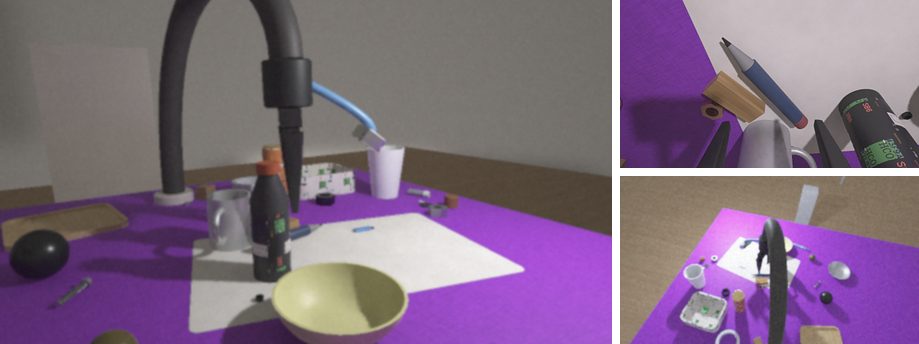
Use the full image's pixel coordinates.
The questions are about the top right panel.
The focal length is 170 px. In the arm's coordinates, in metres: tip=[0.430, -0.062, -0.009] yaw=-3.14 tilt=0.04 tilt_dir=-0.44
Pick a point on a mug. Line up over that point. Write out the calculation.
Mug: pixel (769, 147)
Spot straight below the gripper: (773, 89)
Error right in the picture ≈ -0.004 m
Error up in the picture ≈ -0.069 m
Picture right, in the arm's axes = (cos(yaw), sin(yaw)) = (cos(-3.14), sin(-3.14)) = (-1.000, -0.002)
Picture up, in the arm's axes = (-sin(yaw), cos(yaw)) = (0.002, -1.000)
Move = error right × picture right + error up × picture up = -0.004 × (-1.000, -0.002) + (-0.069) × (0.002, -1.000) = (0.004, 0.069) m
New position = tip + move = (0.430, -0.062) + (0.004, 0.069) = (0.434, 0.007) m
Length of the move = √(0.004² + 0.069²) = 0.069 m
Lined up before moving (within 0.02 m)? 0.069 ≥ 0.02, so no
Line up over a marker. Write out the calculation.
Marker: pixel (768, 86)
Spot straight below the gripper: (773, 89)
Error right in the picture ≈ -0.005 m
Error up in the picture ≈ 0.004 m
Picture right, in the arm's axes = (cos(yaw), sin(yaw)) = (cos(-3.14), sin(-3.14)) = (-1.000, -0.002)
Picture up, in the arm's axes = (-sin(yaw), cos(yaw)) = (0.002, -1.000)
Move = error right × picture right + error up × picture up = -0.005 × (-1.000, -0.002) + 0.004 × (0.002, -1.000) = (0.005, -0.004) m
New position = tip + move = (0.430, -0.062) + (0.005, -0.004) = (0.435, -0.066) m
Length of the move = √(0.005² + (-0.004)²) = 0.006 m
Lined up before moving (within 0.02 m)? 0.006 < 0.02, so yes
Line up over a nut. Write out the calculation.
Nut: pixel (712, 111)
Spot straight below the gripper: (773, 89)
Error right in the picture ≈ -0.080 m
Error up in the picture ≈ -0.048 m
Picture right, in the arm's axes = (cos(yaw), sin(yaw)) = (cos(-3.14), sin(-3.14)) = (-1.000, -0.002)
Picture up, in the arm's axes = (-sin(yaw), cos(yaw)) = (0.002, -1.000)
Move = error right × picture right + error up × picture up = -0.080 × (-1.000, -0.002) + (-0.048) × (0.002, -1.000) = (0.080, 0.048) m
New position = tip + move = (0.430, -0.062) + (0.080, 0.048) = (0.510, -0.014) m
Length of the move = √(0.080² + 0.048²) = 0.093 m
Lined up before moving (within 0.02 m)? 0.093 ≥ 0.02, so no
